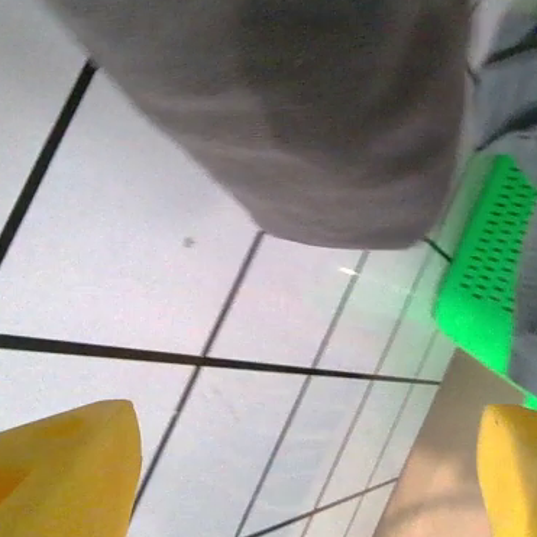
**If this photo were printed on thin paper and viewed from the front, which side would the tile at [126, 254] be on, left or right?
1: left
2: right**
1

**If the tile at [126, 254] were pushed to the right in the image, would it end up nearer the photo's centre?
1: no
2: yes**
2

